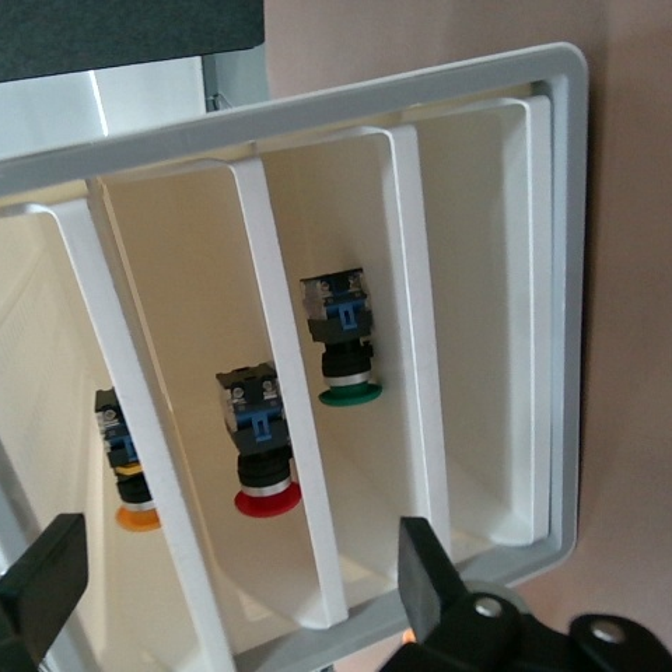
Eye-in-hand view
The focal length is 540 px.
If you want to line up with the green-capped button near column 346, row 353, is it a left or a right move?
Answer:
Right
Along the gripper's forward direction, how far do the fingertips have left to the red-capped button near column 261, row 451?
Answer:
12.0 cm
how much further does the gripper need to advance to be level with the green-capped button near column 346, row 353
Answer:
15.9 cm
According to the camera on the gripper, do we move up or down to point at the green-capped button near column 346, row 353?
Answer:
Up
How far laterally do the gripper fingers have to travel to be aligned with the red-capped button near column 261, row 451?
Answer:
0.2 cm right
